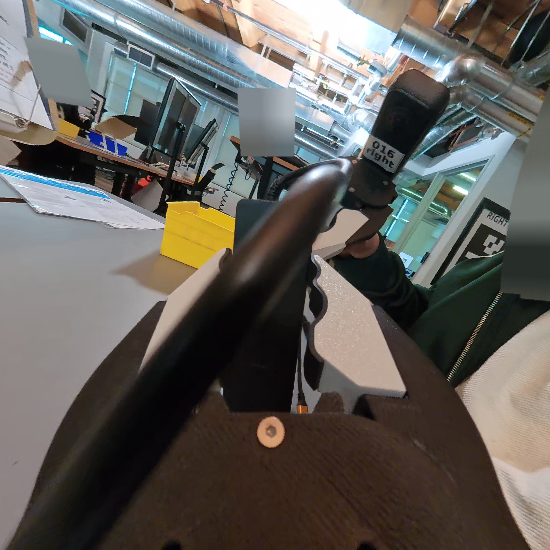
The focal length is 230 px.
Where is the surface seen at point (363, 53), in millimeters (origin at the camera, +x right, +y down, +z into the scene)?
(933, -2318, 2421)

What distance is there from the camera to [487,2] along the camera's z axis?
2143mm

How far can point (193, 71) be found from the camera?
4.952 meters

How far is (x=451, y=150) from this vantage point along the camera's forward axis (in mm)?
3373

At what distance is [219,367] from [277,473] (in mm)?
36

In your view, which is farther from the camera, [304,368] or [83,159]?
[83,159]

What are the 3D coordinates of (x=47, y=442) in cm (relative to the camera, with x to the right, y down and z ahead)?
(-13.3, 9.8, 13.5)

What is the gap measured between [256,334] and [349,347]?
0.072 metres

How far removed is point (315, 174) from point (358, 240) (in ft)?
0.347

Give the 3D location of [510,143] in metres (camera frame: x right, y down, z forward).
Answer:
(2.454, -1.363, 2.401)

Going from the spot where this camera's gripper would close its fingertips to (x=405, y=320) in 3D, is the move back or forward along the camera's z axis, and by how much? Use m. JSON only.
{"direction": "forward", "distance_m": 0.233}

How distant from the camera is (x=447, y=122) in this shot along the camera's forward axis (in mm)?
2805

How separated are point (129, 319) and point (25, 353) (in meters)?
0.086

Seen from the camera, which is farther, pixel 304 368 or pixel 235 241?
pixel 235 241

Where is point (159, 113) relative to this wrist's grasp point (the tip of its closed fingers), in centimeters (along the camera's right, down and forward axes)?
(-53.0, -73.1, 91.0)

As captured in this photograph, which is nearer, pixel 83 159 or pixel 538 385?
pixel 538 385

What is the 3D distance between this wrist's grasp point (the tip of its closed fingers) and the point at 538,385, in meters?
0.282

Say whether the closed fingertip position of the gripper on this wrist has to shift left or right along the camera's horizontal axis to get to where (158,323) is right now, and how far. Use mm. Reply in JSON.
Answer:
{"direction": "left", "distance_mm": 41}

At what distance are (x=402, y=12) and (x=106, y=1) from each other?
518.0 cm

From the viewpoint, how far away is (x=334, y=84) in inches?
152.33

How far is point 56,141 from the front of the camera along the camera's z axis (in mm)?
1905

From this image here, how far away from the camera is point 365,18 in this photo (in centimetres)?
194.4

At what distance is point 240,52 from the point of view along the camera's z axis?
393.8 centimetres

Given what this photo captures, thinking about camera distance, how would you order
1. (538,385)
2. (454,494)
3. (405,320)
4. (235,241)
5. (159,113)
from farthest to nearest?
(159,113) > (405,320) > (538,385) > (235,241) > (454,494)

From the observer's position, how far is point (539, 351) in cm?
23.0

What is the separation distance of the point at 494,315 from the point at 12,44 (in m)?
0.635

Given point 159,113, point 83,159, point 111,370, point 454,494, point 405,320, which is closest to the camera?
point 454,494
